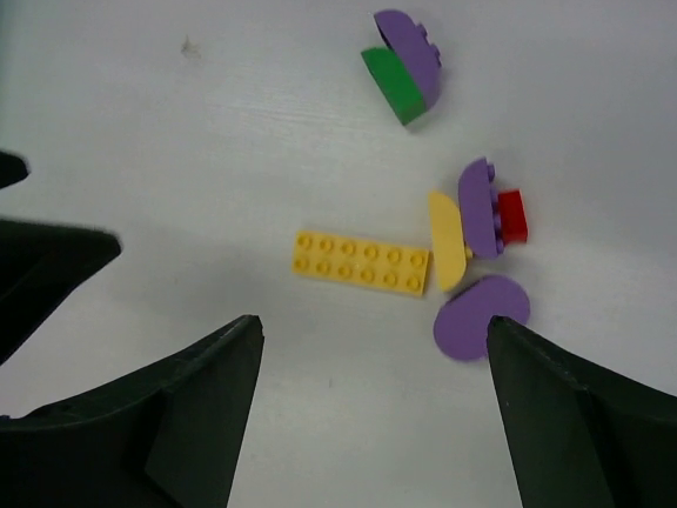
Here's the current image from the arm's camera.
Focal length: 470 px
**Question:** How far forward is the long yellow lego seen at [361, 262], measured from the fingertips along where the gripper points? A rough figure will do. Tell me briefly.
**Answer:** 13 cm from the fingertips.

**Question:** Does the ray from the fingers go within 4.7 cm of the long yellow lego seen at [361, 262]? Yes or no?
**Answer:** no

